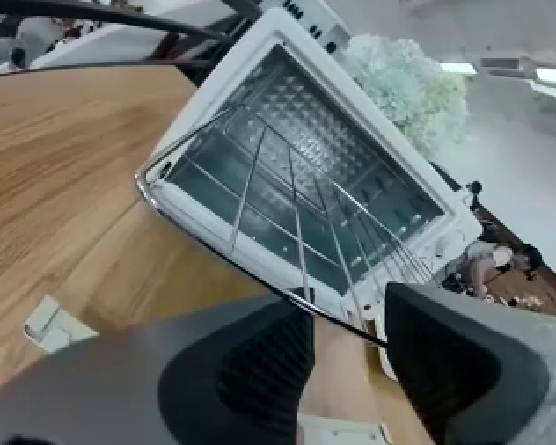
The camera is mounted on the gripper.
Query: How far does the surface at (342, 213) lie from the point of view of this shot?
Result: 0.6 meters.
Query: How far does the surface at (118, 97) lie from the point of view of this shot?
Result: 0.4 meters.
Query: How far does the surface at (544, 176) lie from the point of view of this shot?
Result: 2.4 meters.
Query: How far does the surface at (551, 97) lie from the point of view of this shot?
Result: 1.9 meters.
